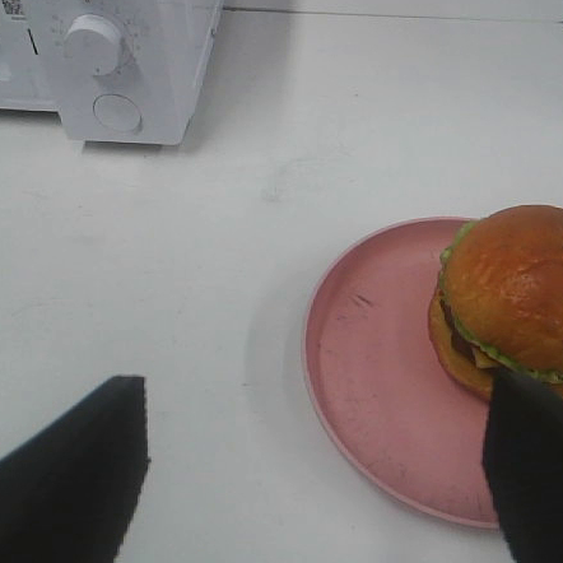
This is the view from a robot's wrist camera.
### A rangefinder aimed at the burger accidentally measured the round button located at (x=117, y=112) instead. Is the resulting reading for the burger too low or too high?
too high

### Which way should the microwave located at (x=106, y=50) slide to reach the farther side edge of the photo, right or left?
right

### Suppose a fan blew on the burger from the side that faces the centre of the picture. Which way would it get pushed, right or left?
right

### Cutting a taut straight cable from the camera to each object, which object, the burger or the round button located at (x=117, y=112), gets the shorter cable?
the burger

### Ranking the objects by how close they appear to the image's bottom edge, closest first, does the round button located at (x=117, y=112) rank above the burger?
no

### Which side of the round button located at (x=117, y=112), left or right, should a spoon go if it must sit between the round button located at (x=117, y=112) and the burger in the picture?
right

